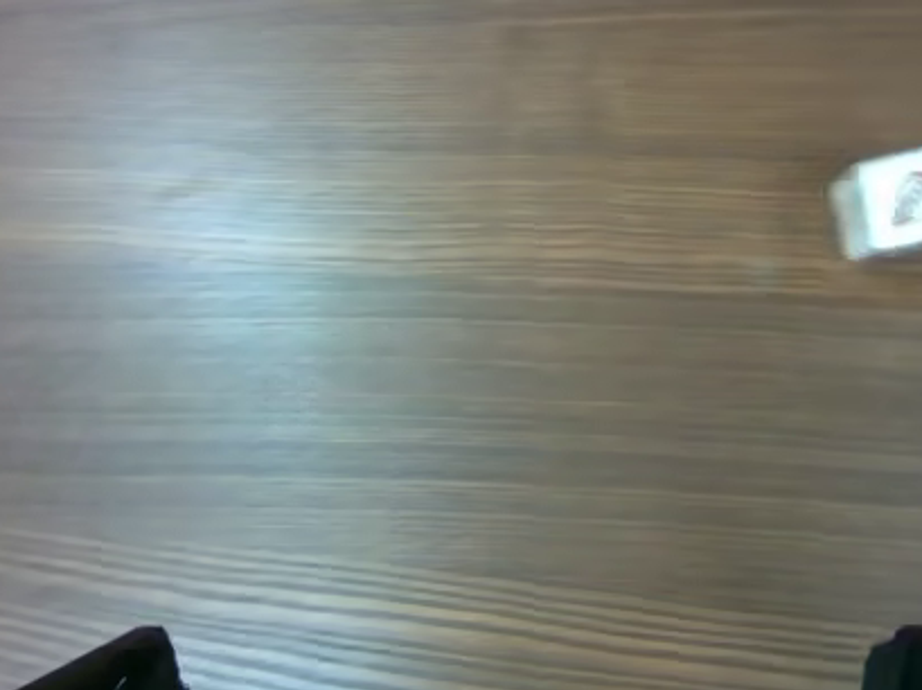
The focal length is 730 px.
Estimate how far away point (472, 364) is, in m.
0.30
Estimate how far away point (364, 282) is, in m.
0.30
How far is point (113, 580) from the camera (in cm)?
31.5
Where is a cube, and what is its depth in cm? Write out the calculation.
Position in the image: (891, 195)
Edge pixels: (886, 155), (908, 250)
Size in the image = sqrt((908 - 886)**2 + (250 - 155)**2) = 98 px
Real size ~ 3.4 cm
Depth = focal length * real size / size in the image = 730 * 3.4 / 98 = 25.3 cm
